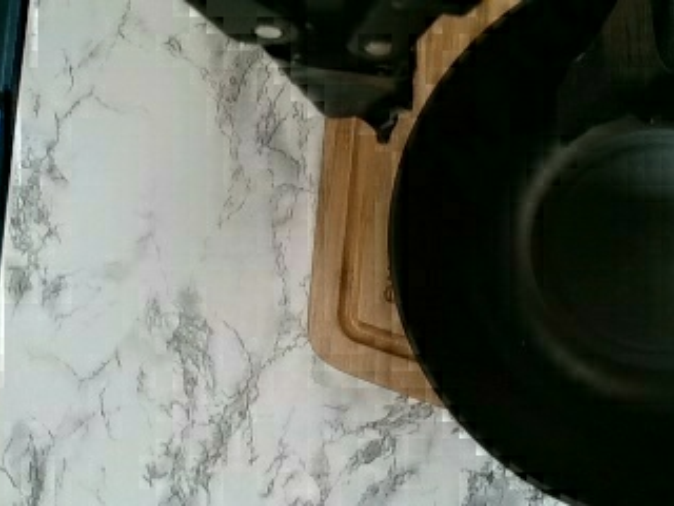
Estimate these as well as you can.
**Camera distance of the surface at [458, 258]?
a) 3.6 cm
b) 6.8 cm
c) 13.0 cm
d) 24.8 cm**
d

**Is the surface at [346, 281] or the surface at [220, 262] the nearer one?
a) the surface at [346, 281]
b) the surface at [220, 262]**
a

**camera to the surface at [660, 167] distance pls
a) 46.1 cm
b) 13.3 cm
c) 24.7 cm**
c

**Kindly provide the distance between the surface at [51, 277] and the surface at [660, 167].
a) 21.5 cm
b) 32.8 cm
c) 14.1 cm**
b

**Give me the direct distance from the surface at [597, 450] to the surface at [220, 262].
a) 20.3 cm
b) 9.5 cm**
a

